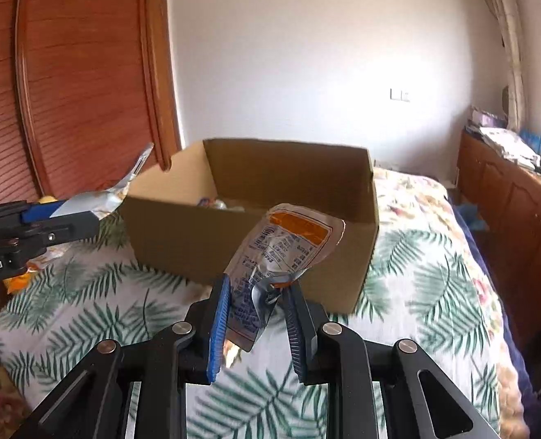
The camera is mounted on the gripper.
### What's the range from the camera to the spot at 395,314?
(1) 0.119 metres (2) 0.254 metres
2

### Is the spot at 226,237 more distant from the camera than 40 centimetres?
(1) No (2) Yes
1

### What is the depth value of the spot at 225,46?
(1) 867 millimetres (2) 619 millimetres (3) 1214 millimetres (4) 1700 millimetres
4

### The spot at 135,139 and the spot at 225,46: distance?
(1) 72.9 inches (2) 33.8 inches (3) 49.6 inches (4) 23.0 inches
3

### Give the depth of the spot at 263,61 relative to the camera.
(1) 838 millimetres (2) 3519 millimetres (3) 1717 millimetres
3

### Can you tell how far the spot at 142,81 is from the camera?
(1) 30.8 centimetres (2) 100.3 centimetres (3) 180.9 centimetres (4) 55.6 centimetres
2

